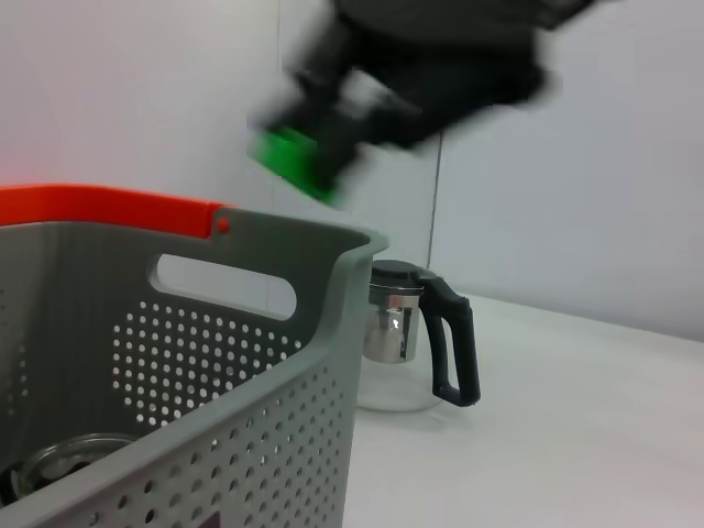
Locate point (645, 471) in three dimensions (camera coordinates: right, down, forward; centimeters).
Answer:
(23.3, 15.8, 52.5)

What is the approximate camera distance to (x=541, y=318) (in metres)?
0.899

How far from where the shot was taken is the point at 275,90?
632mm

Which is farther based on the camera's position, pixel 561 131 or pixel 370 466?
pixel 561 131

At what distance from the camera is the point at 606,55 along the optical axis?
84.9 centimetres

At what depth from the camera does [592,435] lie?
1.899 feet

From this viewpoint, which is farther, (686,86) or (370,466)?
(686,86)

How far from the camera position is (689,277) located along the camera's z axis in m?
0.864

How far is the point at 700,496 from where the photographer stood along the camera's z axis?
49.4 centimetres

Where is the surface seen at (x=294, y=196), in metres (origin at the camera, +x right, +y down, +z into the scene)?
(-0.053, -0.075, 0.689)

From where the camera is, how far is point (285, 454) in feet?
0.920

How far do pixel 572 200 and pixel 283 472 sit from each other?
0.729m

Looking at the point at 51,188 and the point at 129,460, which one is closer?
the point at 129,460

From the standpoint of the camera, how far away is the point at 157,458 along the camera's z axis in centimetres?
19.7

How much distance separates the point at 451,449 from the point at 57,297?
31.5cm

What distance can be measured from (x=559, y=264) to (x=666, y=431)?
1.216 ft

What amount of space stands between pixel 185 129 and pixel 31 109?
0.442ft

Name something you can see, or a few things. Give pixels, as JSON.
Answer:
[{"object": "small green block", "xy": [288, 160]}]
